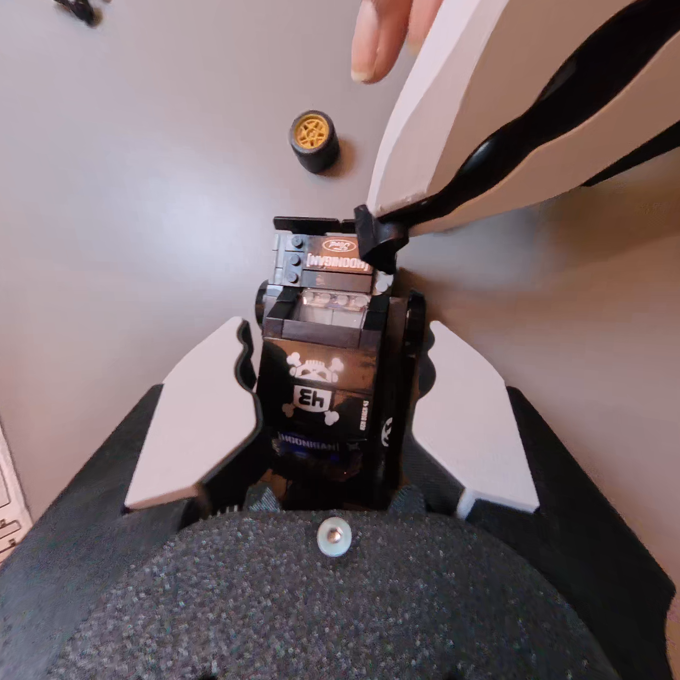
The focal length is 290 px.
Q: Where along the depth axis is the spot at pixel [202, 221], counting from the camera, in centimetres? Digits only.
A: 17.0
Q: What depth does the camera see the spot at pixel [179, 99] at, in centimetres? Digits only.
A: 17.5
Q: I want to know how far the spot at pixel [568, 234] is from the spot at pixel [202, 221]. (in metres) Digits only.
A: 0.195
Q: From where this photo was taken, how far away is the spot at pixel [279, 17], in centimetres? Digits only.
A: 16.5
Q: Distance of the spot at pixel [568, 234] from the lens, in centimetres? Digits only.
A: 13.5
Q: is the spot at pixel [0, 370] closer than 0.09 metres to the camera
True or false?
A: False.
